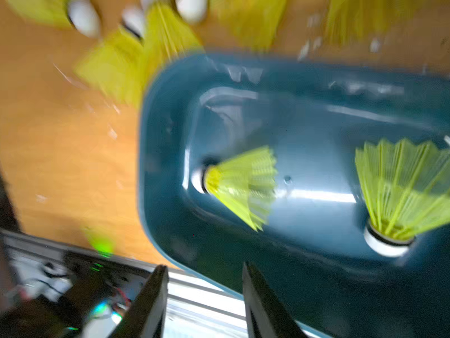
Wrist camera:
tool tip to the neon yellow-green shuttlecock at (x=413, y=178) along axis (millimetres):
58
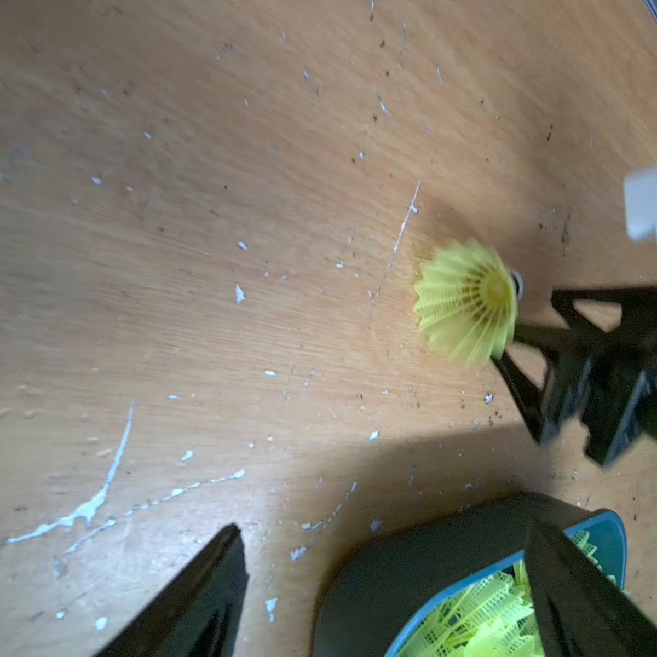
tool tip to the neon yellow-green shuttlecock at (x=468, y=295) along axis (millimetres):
165
